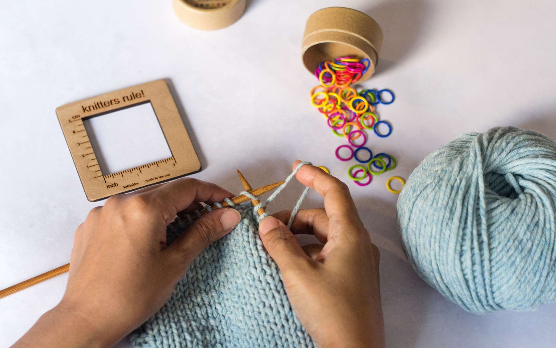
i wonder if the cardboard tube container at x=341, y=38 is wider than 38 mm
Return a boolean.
True
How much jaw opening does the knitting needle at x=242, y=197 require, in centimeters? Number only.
0.5
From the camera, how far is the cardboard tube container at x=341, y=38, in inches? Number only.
16.2
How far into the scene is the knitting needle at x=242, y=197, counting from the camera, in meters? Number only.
0.378
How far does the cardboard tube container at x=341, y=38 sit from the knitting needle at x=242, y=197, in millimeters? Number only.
142
